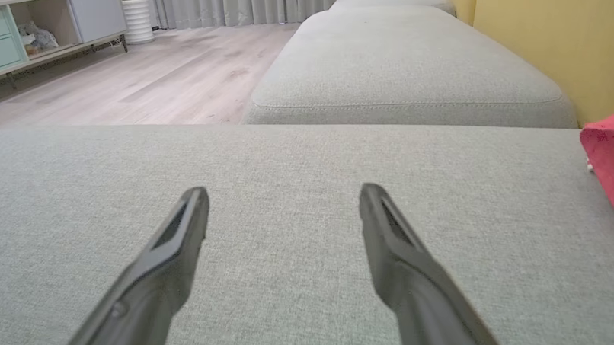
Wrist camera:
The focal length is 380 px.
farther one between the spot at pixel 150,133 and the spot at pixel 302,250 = spot at pixel 150,133
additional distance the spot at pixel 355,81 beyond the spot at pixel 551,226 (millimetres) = 397
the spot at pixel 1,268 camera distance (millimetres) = 245
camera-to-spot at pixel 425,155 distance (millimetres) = 352
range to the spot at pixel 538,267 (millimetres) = 226
